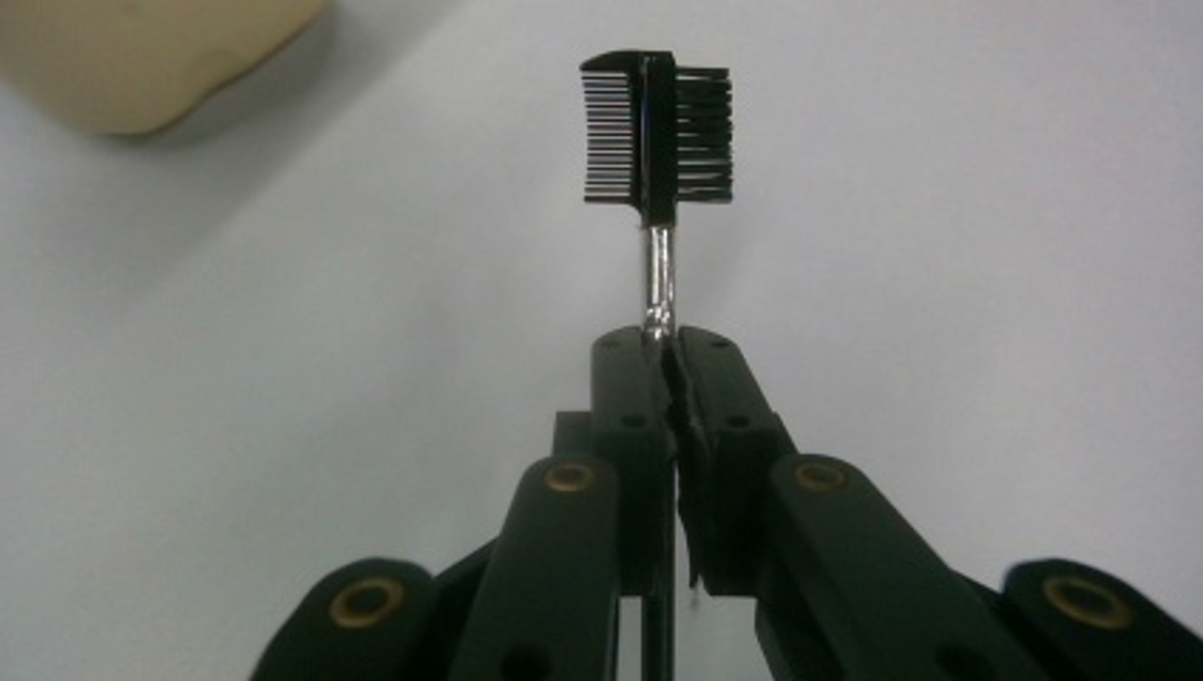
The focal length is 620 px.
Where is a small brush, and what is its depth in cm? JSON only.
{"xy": [656, 103], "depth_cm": 10.3}
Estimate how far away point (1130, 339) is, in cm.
18.3
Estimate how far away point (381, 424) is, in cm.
14.7
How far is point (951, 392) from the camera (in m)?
0.170
